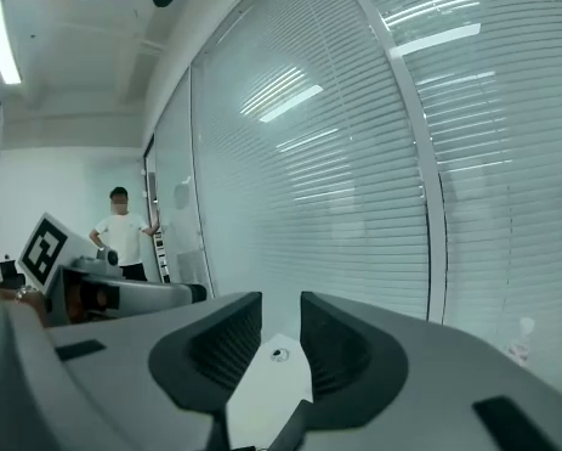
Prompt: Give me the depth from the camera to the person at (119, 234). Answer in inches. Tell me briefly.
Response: Depth: 72.8 inches.

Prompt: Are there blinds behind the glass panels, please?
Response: Yes, there are blinds.

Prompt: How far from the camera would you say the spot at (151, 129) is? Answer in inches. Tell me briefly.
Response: 73.8 inches from the camera.

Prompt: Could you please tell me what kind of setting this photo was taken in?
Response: An indoor room with glass partitions

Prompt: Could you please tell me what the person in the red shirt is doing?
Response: The shirt is white; they're standing.

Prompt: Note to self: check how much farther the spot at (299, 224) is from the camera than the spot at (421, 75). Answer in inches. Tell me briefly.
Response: About 12.2 inches further away.

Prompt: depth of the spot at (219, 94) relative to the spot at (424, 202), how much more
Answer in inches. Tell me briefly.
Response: About 18.1 inches further away.

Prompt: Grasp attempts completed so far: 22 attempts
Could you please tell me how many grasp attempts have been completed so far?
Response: So far, 22 grasp attempts have been completed.

